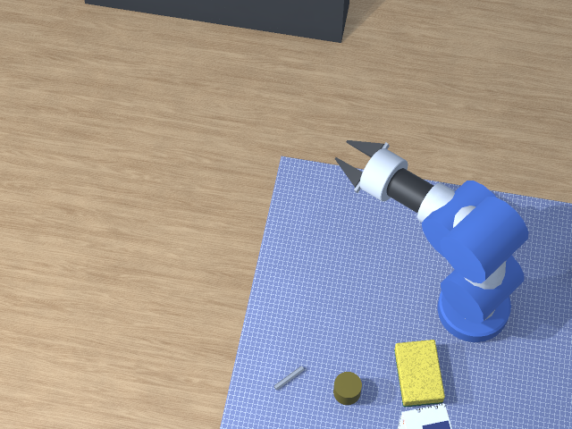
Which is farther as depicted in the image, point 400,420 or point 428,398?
point 428,398

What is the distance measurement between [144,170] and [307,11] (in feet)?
2.031

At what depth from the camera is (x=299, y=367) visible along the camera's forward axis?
2.098 m

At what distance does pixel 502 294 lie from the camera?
2.018 meters

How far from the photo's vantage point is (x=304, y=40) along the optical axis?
335.7 cm

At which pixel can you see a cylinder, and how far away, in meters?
(347, 388), 2.049 meters

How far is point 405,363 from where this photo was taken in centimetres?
207.9

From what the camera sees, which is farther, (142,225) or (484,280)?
(142,225)

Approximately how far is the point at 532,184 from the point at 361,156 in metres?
0.453

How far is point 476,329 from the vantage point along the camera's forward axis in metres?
2.103

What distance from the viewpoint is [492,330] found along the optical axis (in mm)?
2102

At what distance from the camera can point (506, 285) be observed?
2018 mm

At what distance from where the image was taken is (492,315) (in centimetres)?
211.5

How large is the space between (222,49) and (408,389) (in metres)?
1.544

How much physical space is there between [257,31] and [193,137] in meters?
0.387

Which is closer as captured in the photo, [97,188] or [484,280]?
[484,280]

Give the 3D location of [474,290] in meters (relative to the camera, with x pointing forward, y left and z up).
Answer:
(1.993, -0.313, -0.126)

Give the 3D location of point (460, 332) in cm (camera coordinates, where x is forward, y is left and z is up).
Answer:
(210.5, -30.7, -20.8)
